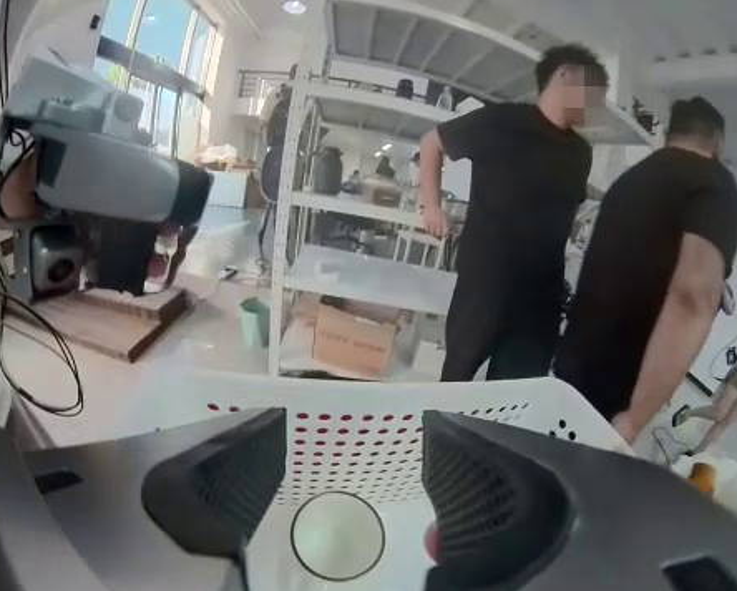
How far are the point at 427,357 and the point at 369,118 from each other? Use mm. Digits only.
1350

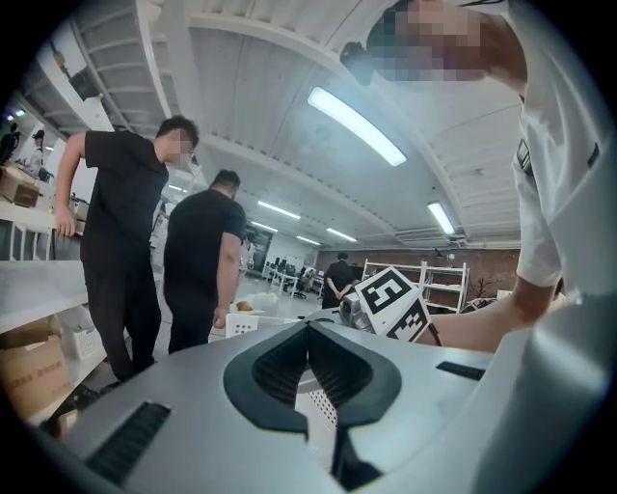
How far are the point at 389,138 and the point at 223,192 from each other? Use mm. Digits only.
2008

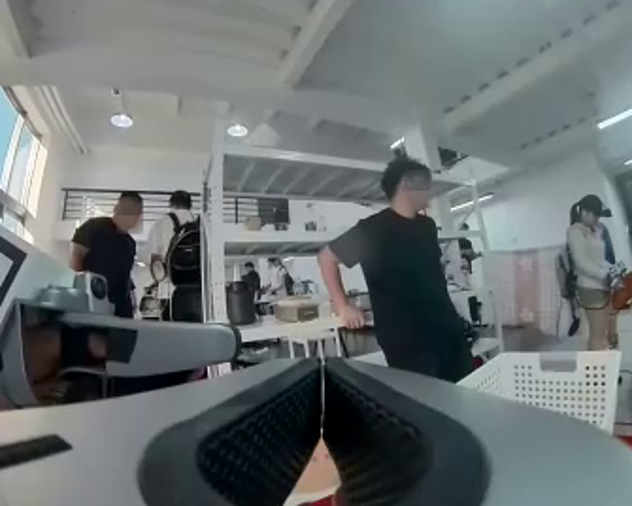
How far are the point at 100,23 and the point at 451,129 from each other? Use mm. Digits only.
3478

